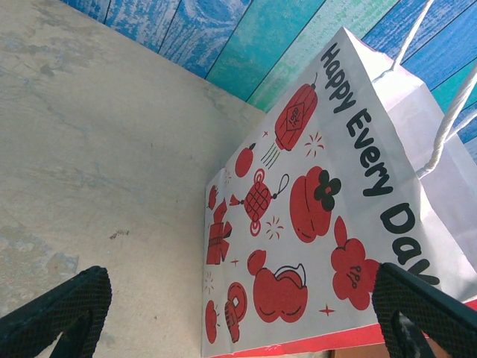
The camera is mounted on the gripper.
Give the straight-line distance between the bag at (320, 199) and the tool tip. Answer in inches. Leave out the unit. 5.1
